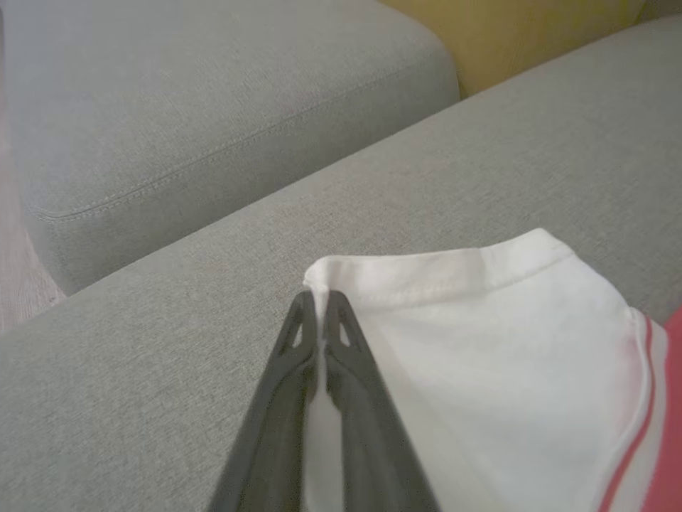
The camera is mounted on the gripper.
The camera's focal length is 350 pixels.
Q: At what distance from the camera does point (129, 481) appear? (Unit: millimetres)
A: Approx. 137 millimetres
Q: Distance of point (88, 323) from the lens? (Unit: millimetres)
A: Approx. 196 millimetres
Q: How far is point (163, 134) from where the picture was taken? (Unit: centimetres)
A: Approx. 34.1 centimetres
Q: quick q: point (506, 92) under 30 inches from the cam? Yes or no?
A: Yes
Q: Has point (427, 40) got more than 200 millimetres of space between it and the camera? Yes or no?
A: Yes
